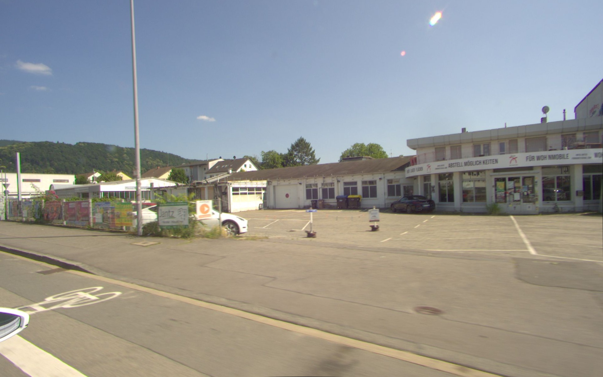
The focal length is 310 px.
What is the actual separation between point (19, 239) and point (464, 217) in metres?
21.9

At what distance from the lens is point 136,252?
25.6 feet

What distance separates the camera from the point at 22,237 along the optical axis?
1082 cm

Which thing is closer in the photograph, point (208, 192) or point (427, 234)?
point (427, 234)

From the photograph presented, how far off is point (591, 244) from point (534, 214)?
36.0ft

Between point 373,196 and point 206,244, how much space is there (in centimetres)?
2753

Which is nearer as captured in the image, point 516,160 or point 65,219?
point 65,219

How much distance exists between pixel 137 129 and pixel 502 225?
16290mm

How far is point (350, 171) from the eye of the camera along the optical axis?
3737 cm

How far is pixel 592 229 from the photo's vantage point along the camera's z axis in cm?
1295

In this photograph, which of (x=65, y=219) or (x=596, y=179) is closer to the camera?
(x=65, y=219)

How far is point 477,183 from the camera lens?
22.7m

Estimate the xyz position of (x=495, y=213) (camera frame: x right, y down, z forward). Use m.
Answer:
(12.42, 1.19, 19.82)

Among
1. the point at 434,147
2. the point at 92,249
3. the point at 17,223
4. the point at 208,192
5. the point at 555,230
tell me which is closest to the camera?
the point at 92,249

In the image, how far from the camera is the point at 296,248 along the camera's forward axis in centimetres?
823

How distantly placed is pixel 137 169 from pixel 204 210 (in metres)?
2.80

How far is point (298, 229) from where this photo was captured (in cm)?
1756

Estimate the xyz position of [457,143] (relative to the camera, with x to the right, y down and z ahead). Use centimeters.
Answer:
(1463, -461, 2896)

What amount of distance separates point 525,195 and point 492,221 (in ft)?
20.4

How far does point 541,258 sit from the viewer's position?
7.67m

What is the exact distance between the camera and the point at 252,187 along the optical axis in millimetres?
38684

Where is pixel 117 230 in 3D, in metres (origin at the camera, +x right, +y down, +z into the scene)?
(-6.86, 1.31, 11.50)

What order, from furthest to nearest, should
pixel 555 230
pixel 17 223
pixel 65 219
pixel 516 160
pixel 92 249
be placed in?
pixel 516 160 > pixel 17 223 > pixel 65 219 > pixel 555 230 > pixel 92 249
